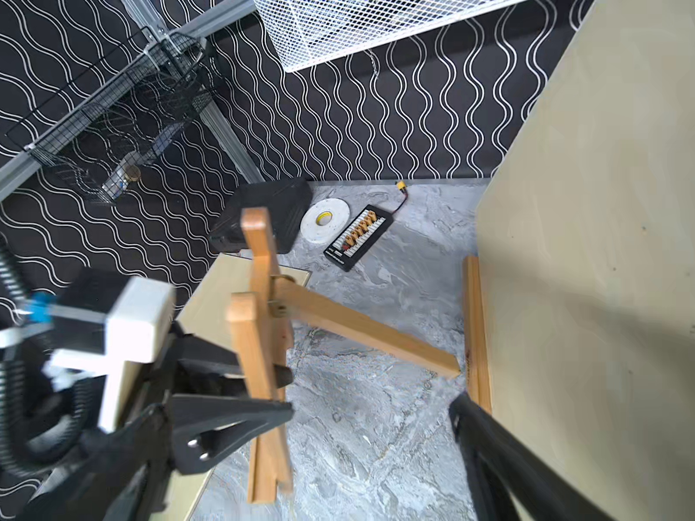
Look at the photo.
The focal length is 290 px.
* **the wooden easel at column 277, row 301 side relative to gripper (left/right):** Left
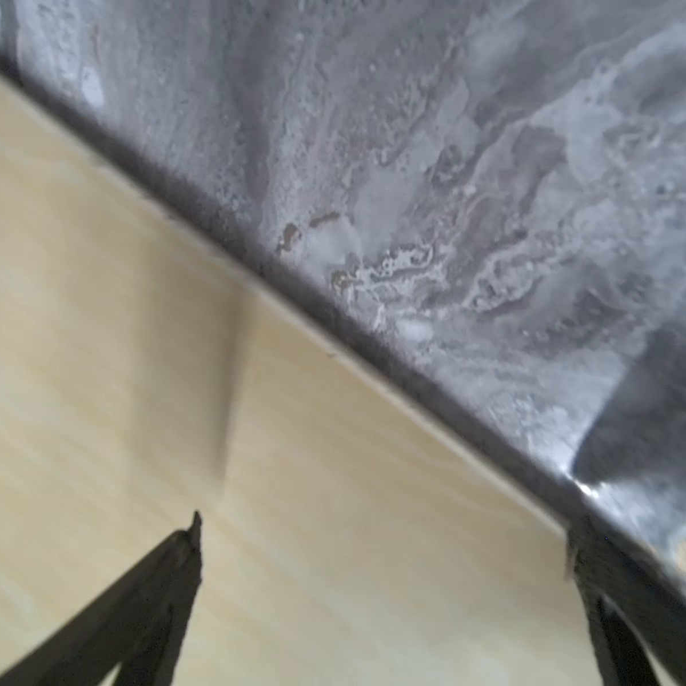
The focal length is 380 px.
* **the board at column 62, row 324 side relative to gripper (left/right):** Left
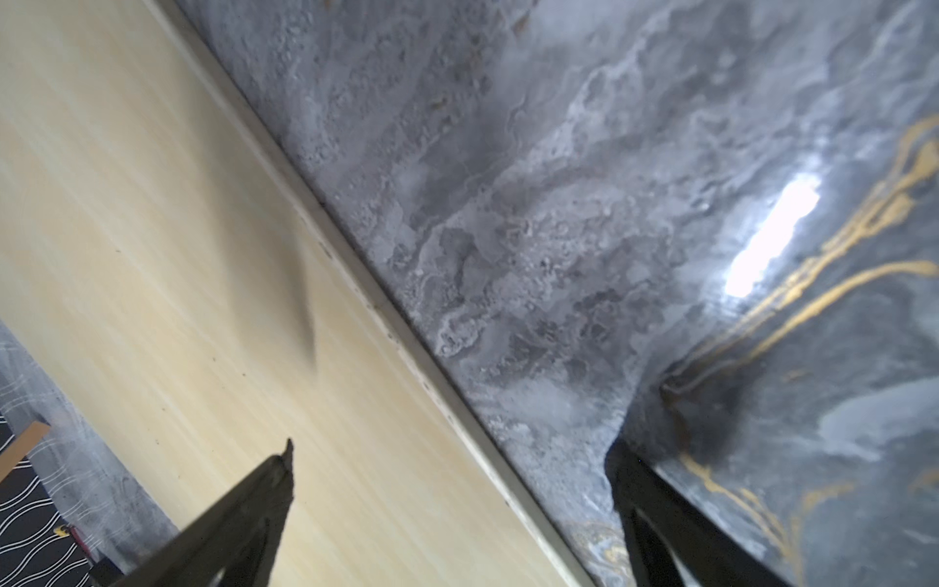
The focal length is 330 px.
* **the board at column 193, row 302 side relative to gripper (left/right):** Left
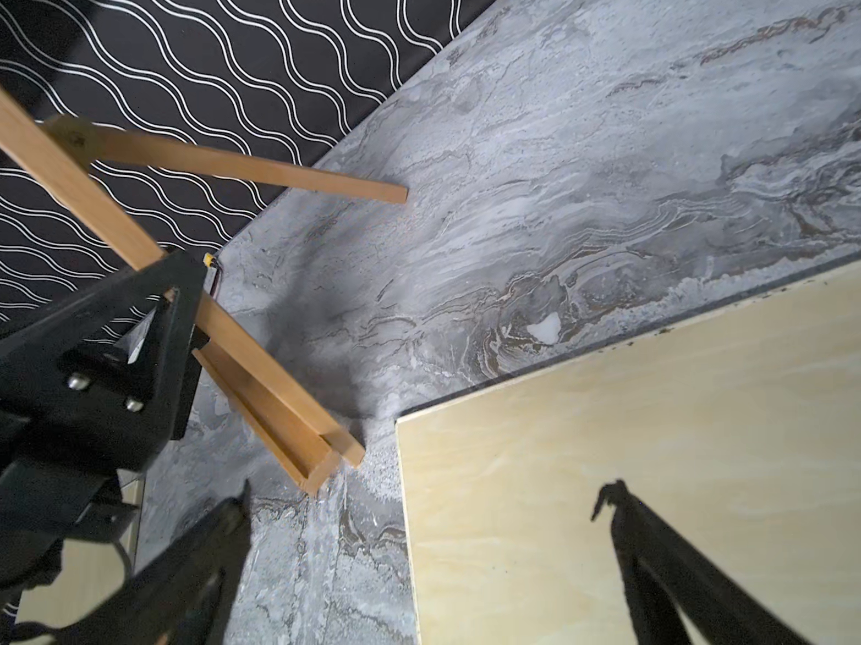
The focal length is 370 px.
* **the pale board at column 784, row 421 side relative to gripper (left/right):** Right
